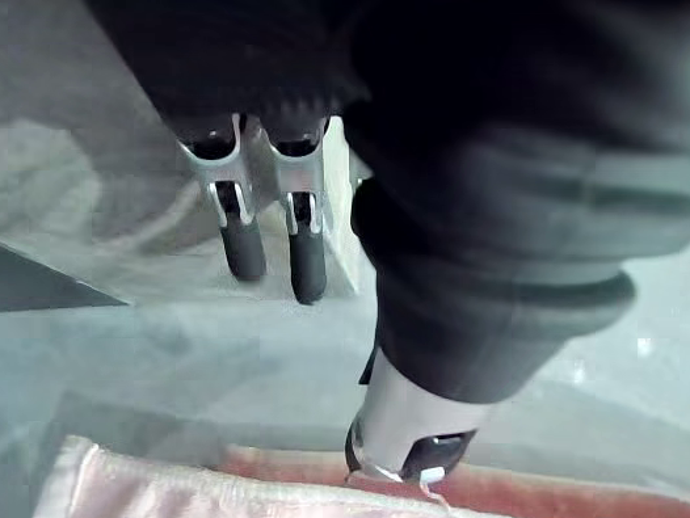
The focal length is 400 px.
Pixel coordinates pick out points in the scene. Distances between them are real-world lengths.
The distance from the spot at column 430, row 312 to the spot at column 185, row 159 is 4.0 inches.
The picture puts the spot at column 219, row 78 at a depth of 3.3 inches.
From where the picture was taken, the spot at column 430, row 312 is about 2.6 inches away.
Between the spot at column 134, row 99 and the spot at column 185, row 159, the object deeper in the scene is the spot at column 185, row 159.
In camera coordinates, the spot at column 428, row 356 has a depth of 2.9 inches.
